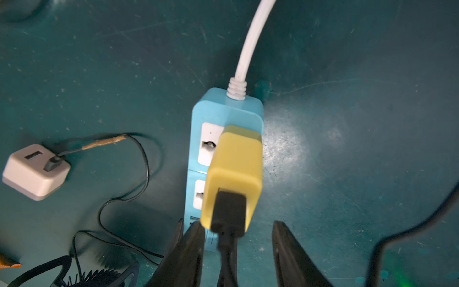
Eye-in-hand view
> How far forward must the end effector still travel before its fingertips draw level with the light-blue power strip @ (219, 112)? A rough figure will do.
4 cm
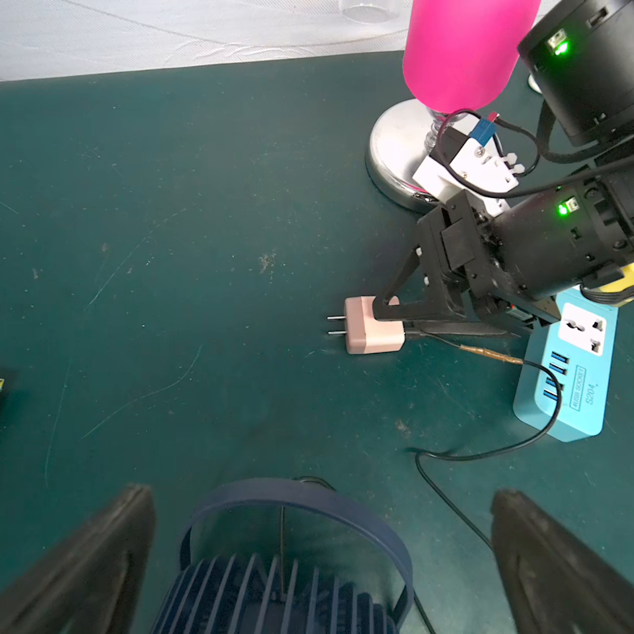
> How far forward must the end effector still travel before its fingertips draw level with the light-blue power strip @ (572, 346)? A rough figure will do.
17 cm
